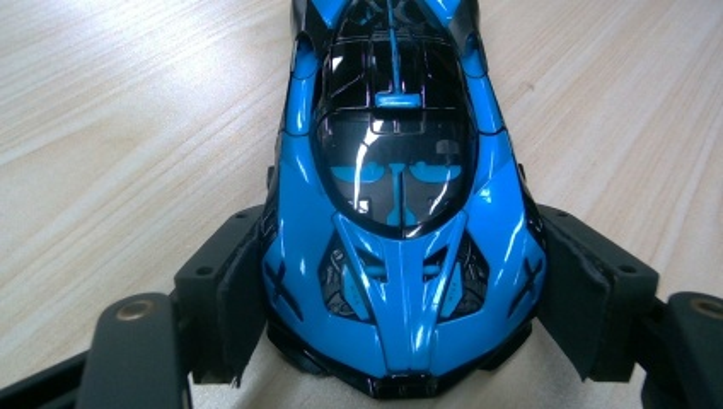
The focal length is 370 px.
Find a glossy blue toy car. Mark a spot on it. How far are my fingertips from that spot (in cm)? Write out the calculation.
Where the fingertips would meet: at (393, 229), depth ≈ 11.4 cm
Glossy blue toy car: at (403, 242), depth ≈ 7.6 cm
Ahead = object depth - fingertip depth = 7.6 - 11.4 = -3.8 cm
Right of the fingertips ≈ -0.1 cm
Down from the fingertips ≈ 0.0 cm
Distance = √(ahead² + right² + down²) = √((-3.8)² + (-0.1)² + 0.0²) = 3.8 cm
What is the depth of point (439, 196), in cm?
8.1
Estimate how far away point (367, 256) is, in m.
0.075
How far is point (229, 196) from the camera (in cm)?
12.0
